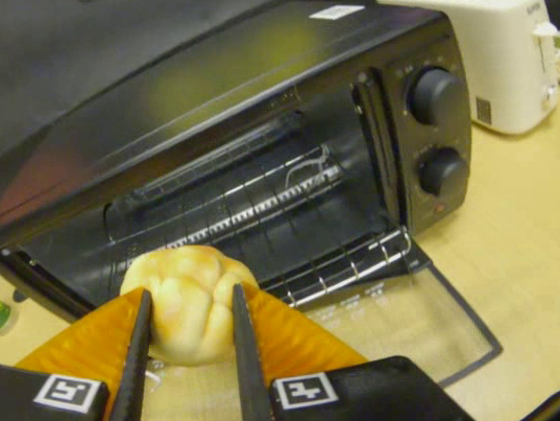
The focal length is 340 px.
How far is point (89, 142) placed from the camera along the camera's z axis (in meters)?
0.195

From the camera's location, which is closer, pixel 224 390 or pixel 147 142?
pixel 147 142

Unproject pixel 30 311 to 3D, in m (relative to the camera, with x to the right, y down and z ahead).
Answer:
(-0.326, 0.178, 0.362)

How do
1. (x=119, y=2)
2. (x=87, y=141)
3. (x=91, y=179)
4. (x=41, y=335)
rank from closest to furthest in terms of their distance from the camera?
(x=91, y=179) < (x=87, y=141) < (x=41, y=335) < (x=119, y=2)

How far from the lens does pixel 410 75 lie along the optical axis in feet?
0.535

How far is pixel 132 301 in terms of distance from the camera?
12.6cm

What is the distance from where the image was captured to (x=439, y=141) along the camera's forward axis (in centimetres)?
20.6

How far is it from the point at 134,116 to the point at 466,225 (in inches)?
11.34

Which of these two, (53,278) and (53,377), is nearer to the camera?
(53,377)

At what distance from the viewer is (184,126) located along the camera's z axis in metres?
0.151

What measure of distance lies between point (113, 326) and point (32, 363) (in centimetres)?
3.6

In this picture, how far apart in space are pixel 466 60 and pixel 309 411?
0.354 metres

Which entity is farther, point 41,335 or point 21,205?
point 41,335

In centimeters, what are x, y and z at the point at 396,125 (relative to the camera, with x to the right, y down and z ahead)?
(6.9, -5.2, 18.4)

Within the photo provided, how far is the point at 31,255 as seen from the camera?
16.8 cm

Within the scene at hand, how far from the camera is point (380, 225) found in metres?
0.265

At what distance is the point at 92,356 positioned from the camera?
0.082 metres

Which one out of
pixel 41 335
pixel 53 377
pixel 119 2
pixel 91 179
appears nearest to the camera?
pixel 53 377

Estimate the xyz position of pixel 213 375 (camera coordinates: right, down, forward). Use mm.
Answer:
(-45, 159, 251)

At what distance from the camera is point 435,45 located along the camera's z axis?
15.4 centimetres

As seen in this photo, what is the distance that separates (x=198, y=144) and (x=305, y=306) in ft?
0.638

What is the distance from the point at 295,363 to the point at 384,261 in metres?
0.167

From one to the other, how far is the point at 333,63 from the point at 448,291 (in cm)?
20.6
